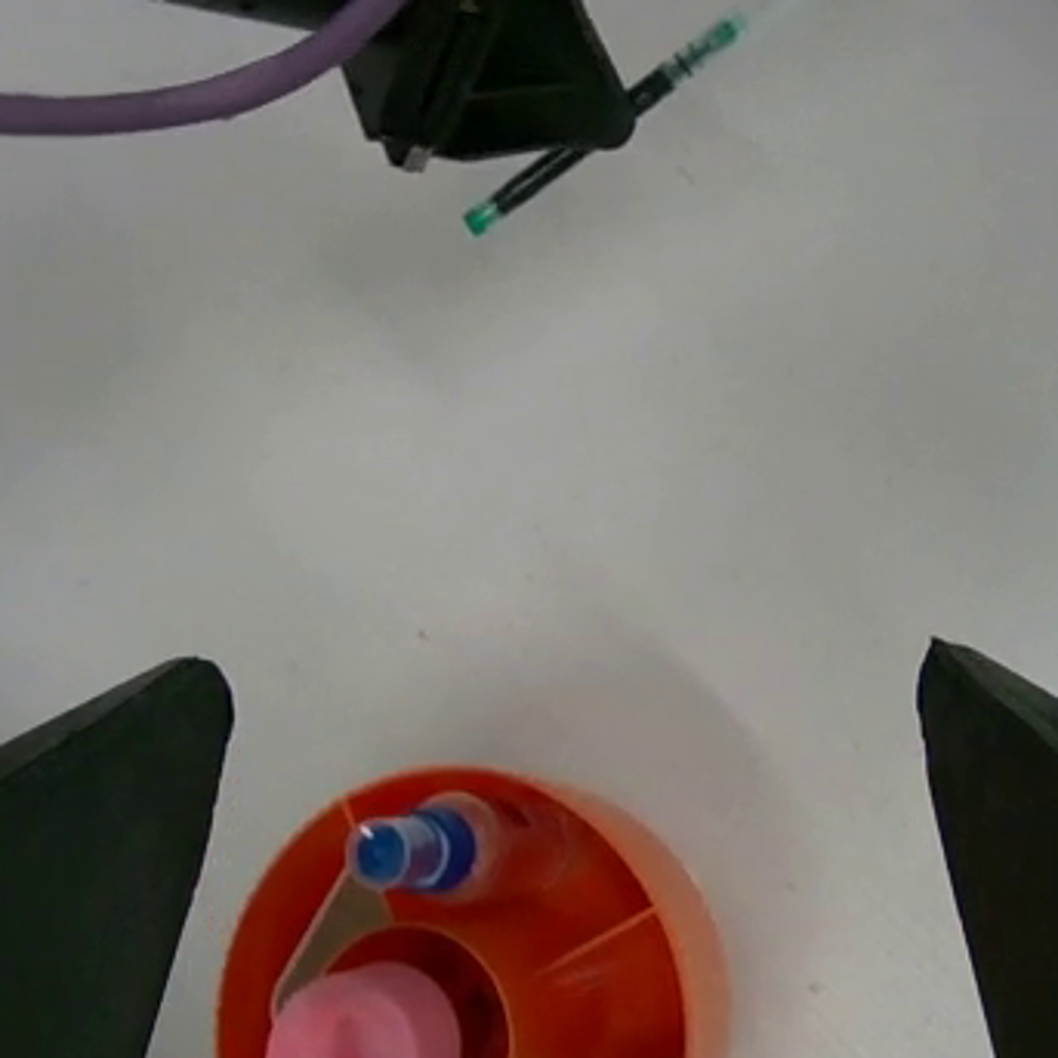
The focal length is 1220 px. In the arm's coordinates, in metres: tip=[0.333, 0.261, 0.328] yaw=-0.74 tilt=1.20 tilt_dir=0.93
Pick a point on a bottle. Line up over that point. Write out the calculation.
Bottle: at (467, 849)
Where the gripper would land: (810, 834)
Offset right in the image ≈ -0.081 m
Offset up in the image ≈ -0.010 m
Image right, in the arm's axes = (cos(yaw), sin(yaw)) = (cos(-0.74), sin(-0.74)) = (0.738, -0.674)
Image up, in the arm's axes = (-sin(yaw), cos(yaw)) = (0.674, 0.738)
Move = offset right × image right + offset up × image up = -0.081 × (0.738, -0.674) + (-0.010) × (0.674, 0.738) = (-0.067, 0.047) m
New position = tip + move = (0.333, 0.261) + (-0.067, 0.047) = (0.266, 0.308) m
Distance to move = √((-0.067)² + 0.047²) = 0.082 m
Lined up already (within 0.02 m)? 0.082 ≥ 0.02, so no
